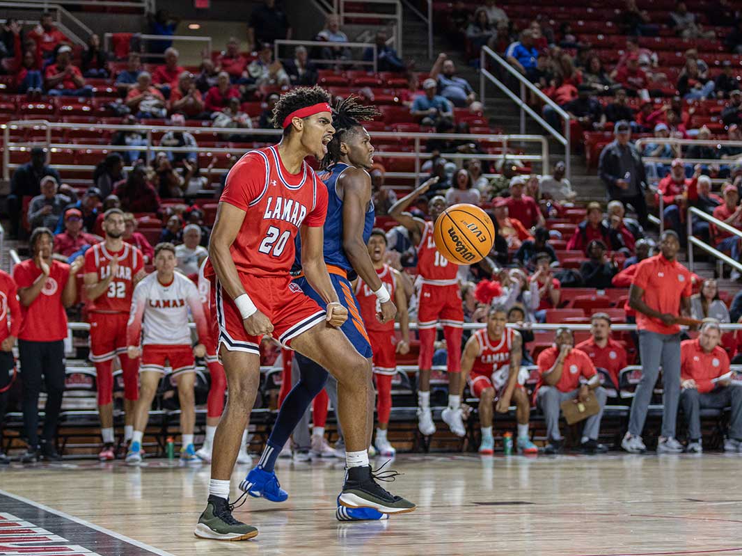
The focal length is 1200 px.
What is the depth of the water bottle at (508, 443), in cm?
1161.7
